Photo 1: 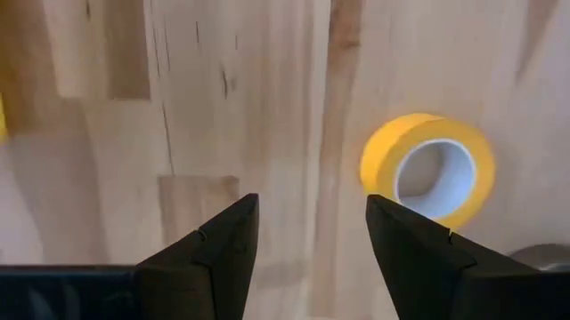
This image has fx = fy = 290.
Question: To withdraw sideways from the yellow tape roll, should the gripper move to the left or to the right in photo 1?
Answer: left

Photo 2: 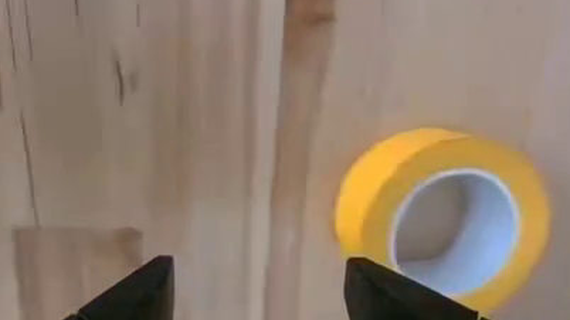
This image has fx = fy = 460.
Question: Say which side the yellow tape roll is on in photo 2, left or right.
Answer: right

